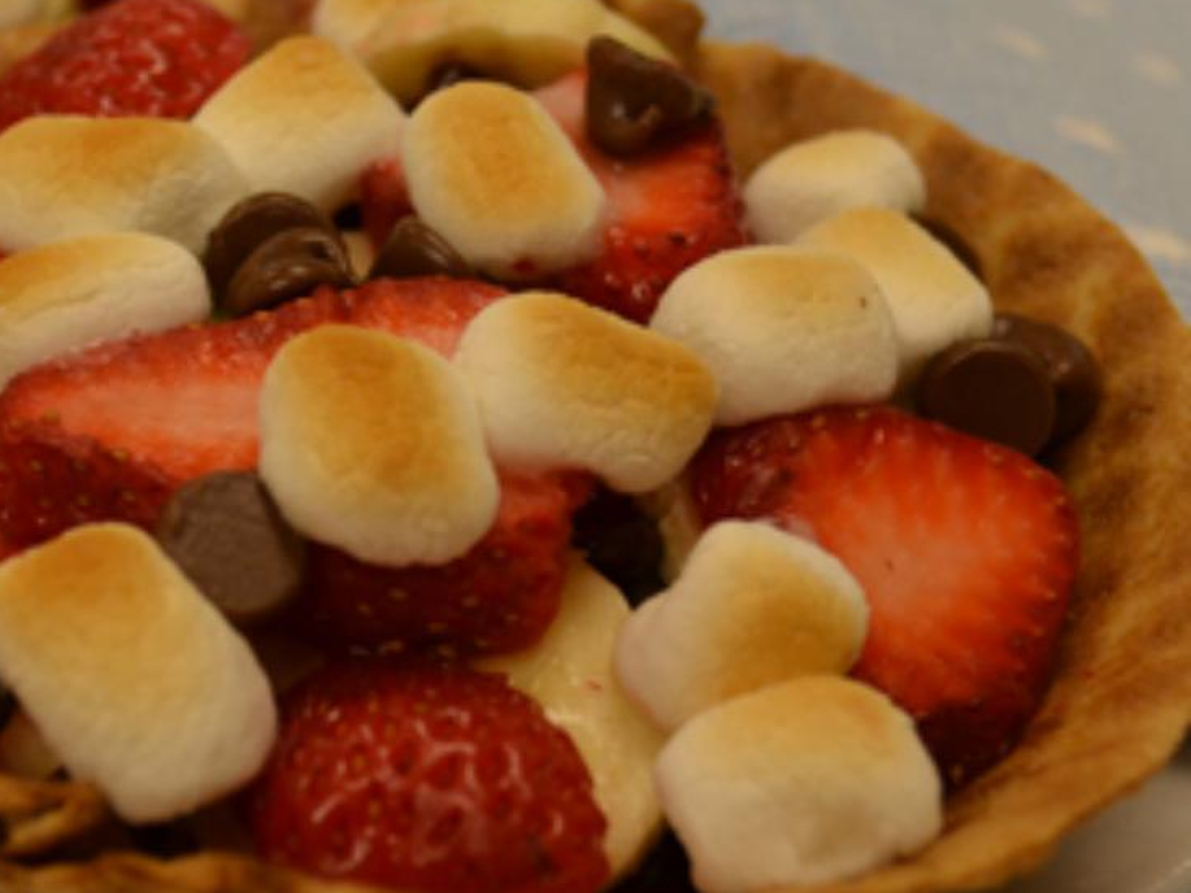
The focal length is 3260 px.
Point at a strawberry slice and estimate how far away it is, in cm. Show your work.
Position in the image: (919, 559)
Edges: (786, 417), (1041, 696)
Span in the image = √((1041 − 786)² + (696 − 417)²) = 378 px
Actual span ≈ 2.2 cm
Distance from the camera = focal length × actual span ÷ span in the image = 3260 × 2.2 ÷ 378 = 19.0 cm
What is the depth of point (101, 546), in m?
0.18
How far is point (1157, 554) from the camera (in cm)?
20.0
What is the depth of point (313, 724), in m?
0.18
